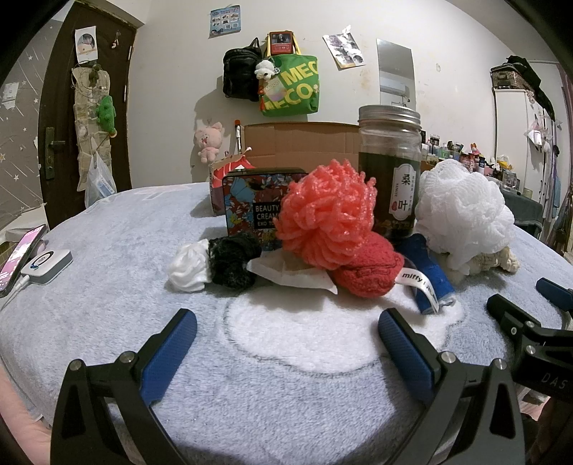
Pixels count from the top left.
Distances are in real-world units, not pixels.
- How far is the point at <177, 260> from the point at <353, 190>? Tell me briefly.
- Just about 113mm.
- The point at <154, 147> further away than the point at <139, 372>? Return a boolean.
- true
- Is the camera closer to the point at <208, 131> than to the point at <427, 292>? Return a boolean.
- false
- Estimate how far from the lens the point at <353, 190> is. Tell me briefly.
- Estimated at 100mm.
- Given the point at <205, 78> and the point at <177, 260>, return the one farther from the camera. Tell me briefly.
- the point at <205, 78>
